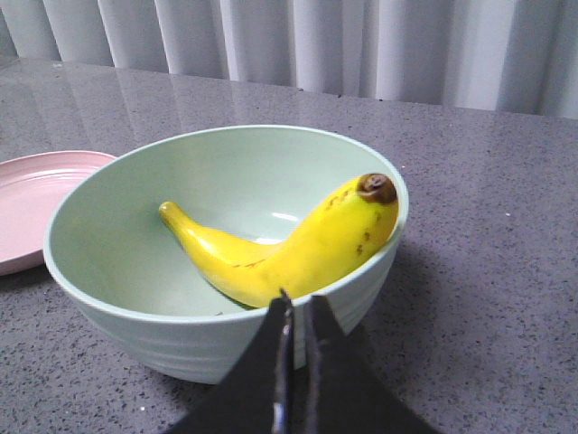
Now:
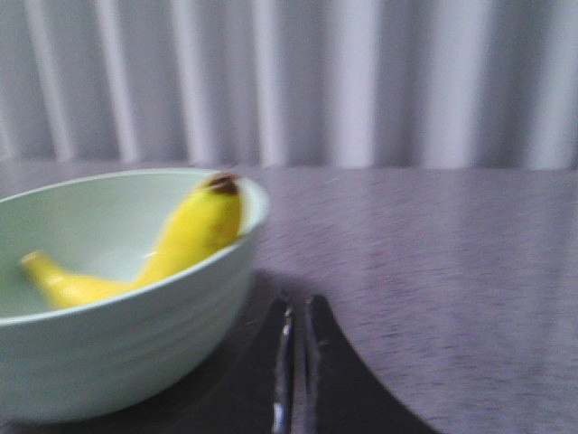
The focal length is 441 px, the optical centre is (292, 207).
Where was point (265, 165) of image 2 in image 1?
[373, 98]
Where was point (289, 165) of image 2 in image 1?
[400, 100]
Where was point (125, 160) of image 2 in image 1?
[231, 79]
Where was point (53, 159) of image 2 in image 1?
[161, 72]
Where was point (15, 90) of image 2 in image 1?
out of view
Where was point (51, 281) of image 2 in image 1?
[183, 233]
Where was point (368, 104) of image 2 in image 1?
[506, 39]
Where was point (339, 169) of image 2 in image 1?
[457, 112]
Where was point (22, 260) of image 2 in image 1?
[155, 209]
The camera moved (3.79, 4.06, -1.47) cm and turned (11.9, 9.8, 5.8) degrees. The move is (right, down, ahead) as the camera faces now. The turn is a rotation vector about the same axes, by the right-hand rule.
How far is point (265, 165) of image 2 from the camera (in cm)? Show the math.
Same point in image 1: (373, 98)
Lens distortion: small
Without the rotation = (373, 98) rotated by (-11.9, -9.8, -5.8) degrees = (289, 189)
Shift in x = 289 - 265 = 24 px
Pixels from centre = 289 - 292 = -3 px
Depth = (focal length * move right - pixels from centre * move ahead) / shift = (441 * 3.79 - (-3) * (-1.47)) / 24 = (1671.39 - 4.41) / 24 = 1666.98 / 24 = 69.5 cm
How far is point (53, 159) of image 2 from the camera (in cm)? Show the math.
Same point in image 1: (161, 72)
Lens distortion: small
Without the rotation = (161, 72) rotated by (-11.9, -9.8, -5.8) degrees = (72, 180)
Shift in y = 180 - 159 = 21 px
Pixels from centre = 180 - 207 = -27 px
Depth = (focal length * move down - pixels from centre * move ahead) / shift = (441 * 4.06 - (-27) * (-1.47)) / 21 = (1790.46 - 39.69) / 21 = 1750.77 / 21 = 83.4 cm
